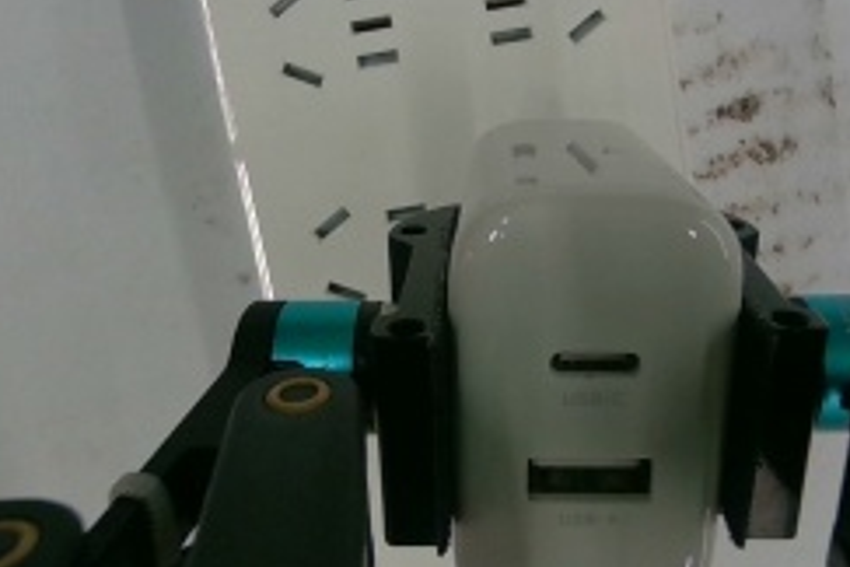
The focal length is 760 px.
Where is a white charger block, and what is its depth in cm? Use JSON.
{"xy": [596, 264], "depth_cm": 7.5}
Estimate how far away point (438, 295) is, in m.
0.082
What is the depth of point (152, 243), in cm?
17.3
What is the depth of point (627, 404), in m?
0.079
